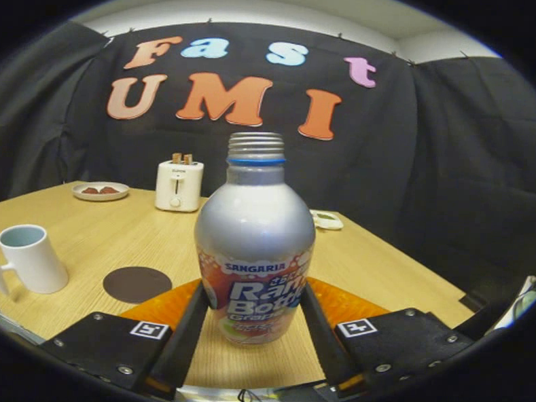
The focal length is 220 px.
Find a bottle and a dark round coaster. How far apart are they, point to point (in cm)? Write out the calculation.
Bottle: at (255, 223), depth ≈ 10.0 cm
Dark round coaster: at (134, 284), depth ≈ 27.3 cm
Difference in the image plane ≈ 22.0 cm
Depth difference = 27.3 - 10.0 = 17.3 cm
Distance = sqrt(difference in the image plane^2 + depth difference^2) = sqrt(22.0^2 + 17.3^2) = 28.0 cm
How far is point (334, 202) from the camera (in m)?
1.004
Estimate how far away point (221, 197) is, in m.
0.110
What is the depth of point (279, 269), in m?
0.103
